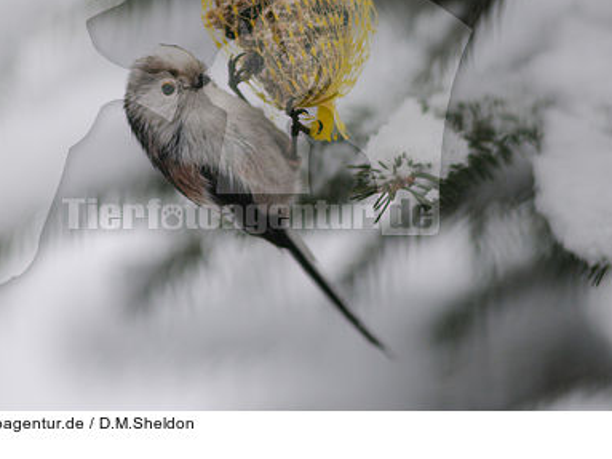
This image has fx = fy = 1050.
width of the bird in scene (cm) = 4.2
the bird measured length (cm) = 14.2
the bird depth estimate (cm) = 38.8
